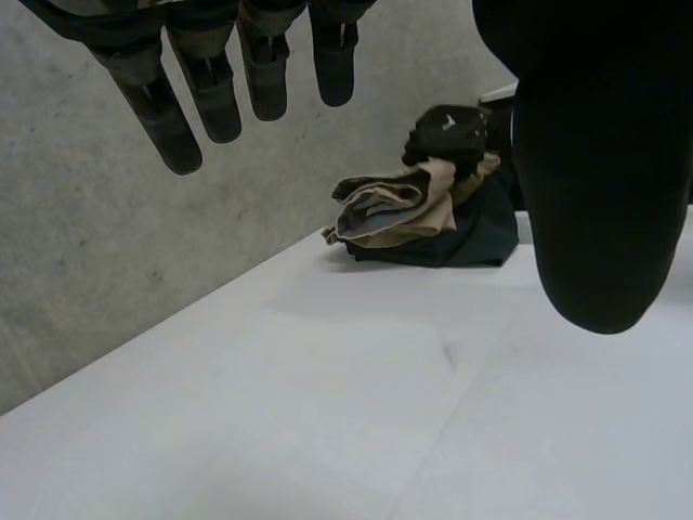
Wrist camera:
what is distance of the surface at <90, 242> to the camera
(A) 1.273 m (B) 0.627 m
(B)

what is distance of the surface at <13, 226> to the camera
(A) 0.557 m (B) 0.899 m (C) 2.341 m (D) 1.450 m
(A)

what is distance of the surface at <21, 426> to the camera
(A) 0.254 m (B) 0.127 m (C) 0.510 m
(C)

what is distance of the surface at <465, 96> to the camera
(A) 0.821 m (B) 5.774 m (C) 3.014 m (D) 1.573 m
(D)

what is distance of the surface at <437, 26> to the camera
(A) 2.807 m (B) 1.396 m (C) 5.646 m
(B)

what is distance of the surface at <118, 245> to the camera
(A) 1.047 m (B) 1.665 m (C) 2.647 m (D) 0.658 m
(D)

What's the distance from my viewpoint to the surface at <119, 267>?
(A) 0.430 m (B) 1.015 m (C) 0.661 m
(C)

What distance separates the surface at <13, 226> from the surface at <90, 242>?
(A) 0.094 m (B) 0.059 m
(A)

